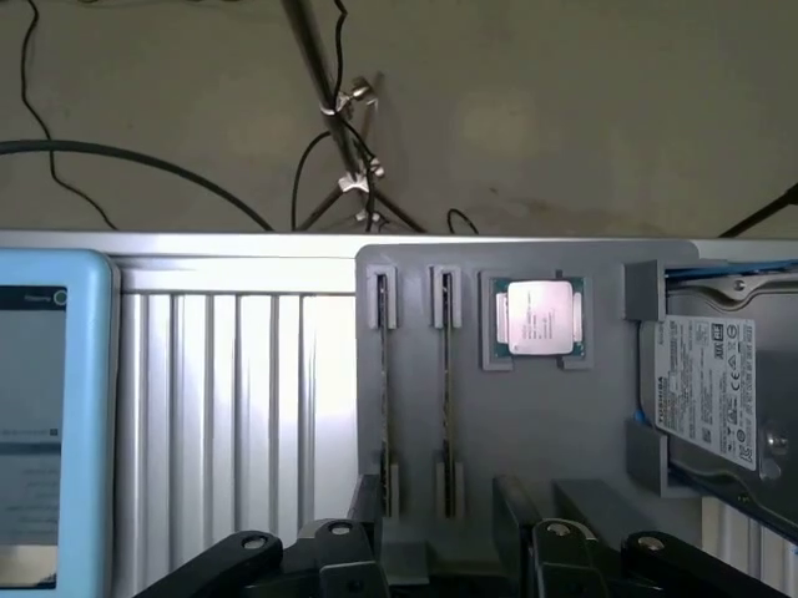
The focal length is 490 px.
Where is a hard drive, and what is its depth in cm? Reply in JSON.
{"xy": [732, 432], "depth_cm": 20.9}
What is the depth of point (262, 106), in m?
1.159
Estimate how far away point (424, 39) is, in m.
1.168
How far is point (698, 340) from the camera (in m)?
0.231
